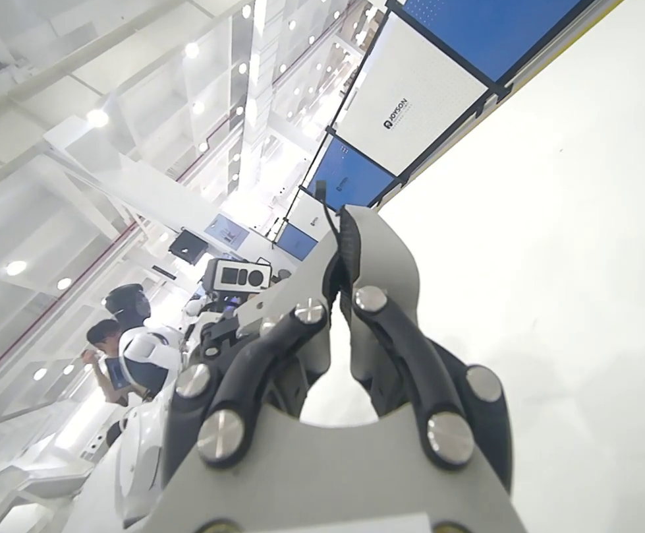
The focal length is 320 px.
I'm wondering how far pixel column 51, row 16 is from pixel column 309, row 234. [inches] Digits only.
196.9
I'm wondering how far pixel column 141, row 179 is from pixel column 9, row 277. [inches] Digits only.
132.9
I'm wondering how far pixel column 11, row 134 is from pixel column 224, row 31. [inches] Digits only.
162.8
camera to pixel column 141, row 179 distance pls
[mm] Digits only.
5306
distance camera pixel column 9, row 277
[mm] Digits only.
6172
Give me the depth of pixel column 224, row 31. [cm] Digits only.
582.9
